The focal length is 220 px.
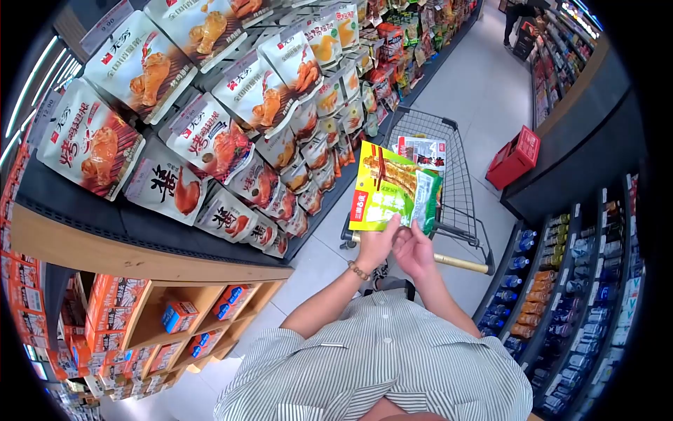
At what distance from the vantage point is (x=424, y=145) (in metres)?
1.158

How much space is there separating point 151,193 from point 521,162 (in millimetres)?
1980

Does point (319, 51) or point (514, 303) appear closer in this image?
point (319, 51)

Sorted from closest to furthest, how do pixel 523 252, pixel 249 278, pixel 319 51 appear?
pixel 319 51 → pixel 249 278 → pixel 523 252

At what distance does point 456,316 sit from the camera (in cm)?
37.9

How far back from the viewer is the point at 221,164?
1.835ft

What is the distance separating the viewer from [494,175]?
146.6cm

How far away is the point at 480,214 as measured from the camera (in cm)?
135.8

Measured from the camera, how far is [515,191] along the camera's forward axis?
119.5 cm

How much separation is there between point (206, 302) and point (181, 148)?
24.23 inches

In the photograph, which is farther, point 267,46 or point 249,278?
point 249,278

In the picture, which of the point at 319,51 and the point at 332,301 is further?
the point at 319,51

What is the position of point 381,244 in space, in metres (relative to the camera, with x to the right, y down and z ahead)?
(0.114, 0.064, 0.415)

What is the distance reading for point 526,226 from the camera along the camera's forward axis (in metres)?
1.180

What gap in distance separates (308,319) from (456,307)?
0.334 metres

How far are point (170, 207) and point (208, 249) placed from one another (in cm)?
20.2

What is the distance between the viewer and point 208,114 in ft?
1.492

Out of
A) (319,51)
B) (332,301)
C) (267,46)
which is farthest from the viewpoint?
(319,51)

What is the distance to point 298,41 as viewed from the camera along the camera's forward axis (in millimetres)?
523

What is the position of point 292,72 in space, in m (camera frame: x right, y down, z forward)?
(-0.097, -0.426, 0.555)

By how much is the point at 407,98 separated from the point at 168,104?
201.1 cm

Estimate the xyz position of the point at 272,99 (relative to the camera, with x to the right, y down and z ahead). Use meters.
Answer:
(-0.148, -0.324, 0.553)

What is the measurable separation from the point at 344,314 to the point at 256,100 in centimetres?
60.3
